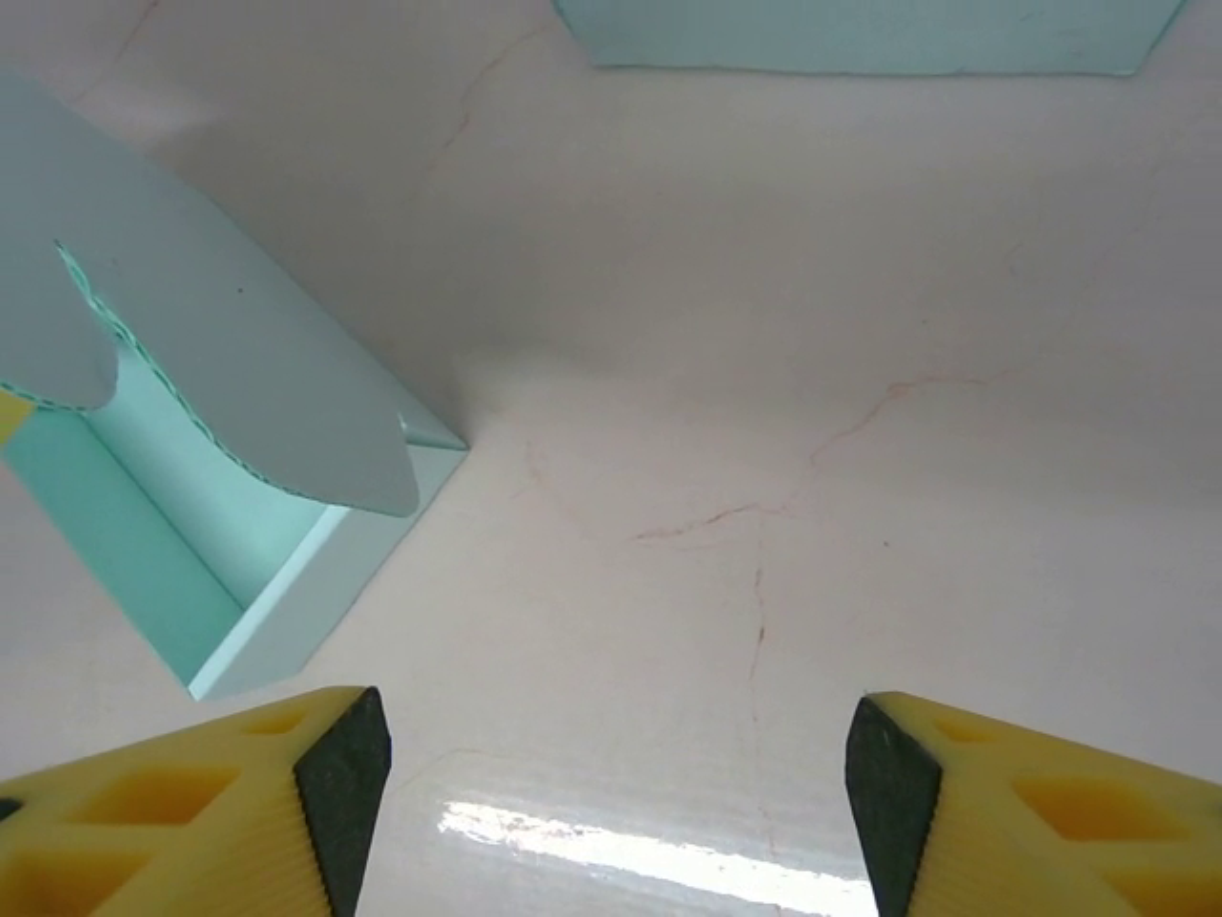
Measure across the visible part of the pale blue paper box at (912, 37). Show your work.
Physical span ≈ 14.7 cm
Opposite edges: (577, 37), (1159, 37)
Span in the image = 1159 - 577 = 582 px
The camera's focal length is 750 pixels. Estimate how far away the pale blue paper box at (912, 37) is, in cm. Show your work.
Depth = focal length * physical span / span in the image = 750 * 14.7 / 582 = 18.9 cm
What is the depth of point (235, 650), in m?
0.21
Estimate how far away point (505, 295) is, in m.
0.24
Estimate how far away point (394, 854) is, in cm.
23.9
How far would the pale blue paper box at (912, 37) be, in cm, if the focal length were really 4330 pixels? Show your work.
Depth = focal length * physical span / span in the image = 4330 * 14.7 / 582 = 109.4 cm
